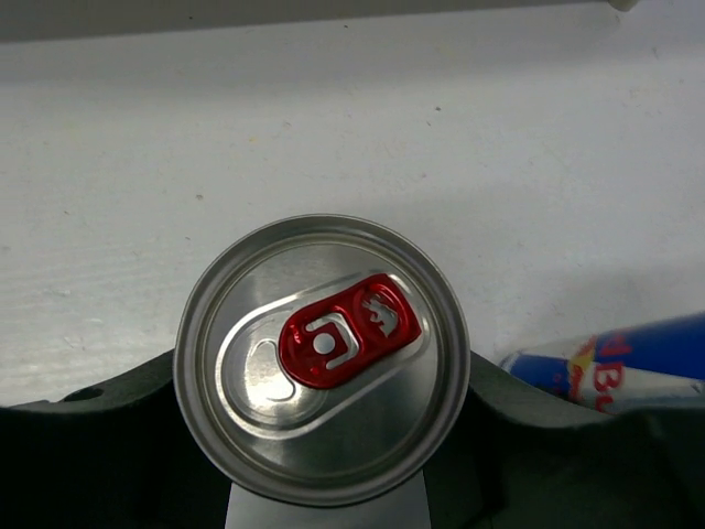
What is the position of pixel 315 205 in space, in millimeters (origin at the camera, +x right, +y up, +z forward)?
(-18, 32, 226)

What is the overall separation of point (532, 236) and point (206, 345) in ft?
0.72

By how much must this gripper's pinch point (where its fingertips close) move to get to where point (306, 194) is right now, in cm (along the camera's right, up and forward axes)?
(-1.7, 5.6, 7.8)

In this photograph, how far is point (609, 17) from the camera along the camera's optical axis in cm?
32.2

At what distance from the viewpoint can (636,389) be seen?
129 mm

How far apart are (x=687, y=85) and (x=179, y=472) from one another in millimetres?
407

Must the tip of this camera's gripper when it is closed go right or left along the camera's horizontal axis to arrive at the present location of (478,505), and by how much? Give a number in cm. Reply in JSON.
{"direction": "right", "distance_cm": 2.7}

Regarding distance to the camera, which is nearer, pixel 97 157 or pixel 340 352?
pixel 340 352

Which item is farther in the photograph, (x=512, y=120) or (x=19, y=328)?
(x=512, y=120)

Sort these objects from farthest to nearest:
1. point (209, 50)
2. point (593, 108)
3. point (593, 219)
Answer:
point (593, 108)
point (593, 219)
point (209, 50)

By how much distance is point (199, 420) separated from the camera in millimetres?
73

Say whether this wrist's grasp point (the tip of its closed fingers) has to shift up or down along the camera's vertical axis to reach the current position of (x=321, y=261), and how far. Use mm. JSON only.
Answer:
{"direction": "up", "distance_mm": 19}

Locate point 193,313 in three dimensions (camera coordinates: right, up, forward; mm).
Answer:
(-29, -8, 78)

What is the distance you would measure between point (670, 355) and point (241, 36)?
0.838ft

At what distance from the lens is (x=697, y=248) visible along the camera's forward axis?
0.891ft

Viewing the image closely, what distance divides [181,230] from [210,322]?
144mm

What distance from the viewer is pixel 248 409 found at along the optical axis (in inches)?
2.93

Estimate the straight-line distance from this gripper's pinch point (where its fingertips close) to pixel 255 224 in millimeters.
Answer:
88

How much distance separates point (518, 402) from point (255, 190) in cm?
18.0

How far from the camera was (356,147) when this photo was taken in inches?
9.54

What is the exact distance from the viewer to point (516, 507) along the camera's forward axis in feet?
0.20

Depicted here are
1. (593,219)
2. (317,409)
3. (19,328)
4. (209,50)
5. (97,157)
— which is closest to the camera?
(317,409)

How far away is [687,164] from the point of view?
0.29 meters

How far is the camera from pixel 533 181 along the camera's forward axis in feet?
0.86

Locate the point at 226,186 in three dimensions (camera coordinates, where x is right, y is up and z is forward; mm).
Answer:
(-63, 41, 219)

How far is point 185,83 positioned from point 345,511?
228mm

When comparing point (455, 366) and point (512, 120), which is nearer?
point (455, 366)
